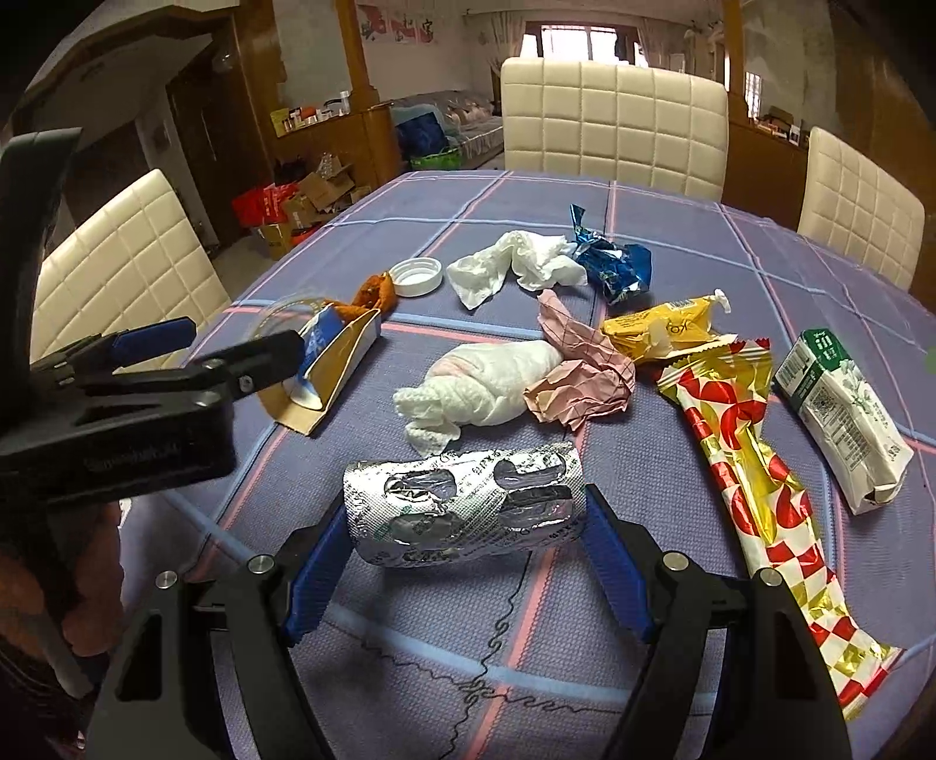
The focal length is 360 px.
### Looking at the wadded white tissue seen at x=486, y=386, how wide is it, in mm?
42 millimeters.

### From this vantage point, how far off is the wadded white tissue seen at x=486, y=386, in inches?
6 inches.

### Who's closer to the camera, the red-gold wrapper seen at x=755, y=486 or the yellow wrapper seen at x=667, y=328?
The red-gold wrapper.

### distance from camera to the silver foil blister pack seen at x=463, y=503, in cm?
10 centimeters.

